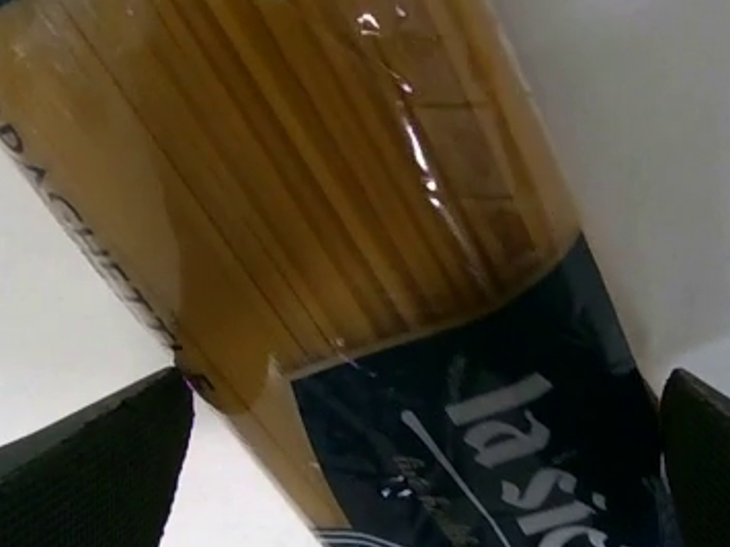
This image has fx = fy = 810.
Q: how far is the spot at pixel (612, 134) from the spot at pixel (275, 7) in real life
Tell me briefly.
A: approx 55 mm
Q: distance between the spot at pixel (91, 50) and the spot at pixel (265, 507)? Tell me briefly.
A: Looks like 119 mm.
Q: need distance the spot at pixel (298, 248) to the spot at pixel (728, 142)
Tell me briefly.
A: 67 mm
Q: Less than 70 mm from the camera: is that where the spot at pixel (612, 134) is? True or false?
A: False.
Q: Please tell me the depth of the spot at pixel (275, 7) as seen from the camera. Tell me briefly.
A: 98 mm.
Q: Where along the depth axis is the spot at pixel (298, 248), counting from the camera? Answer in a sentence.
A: The camera is 114 mm from the spot at pixel (298, 248).
